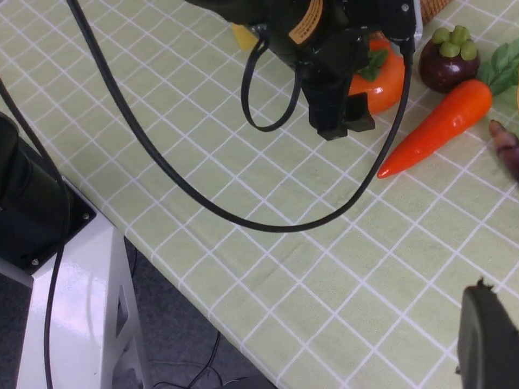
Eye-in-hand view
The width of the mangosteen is 2.5 inches.
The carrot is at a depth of 19.6 inches.
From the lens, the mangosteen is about 20.3 inches away.
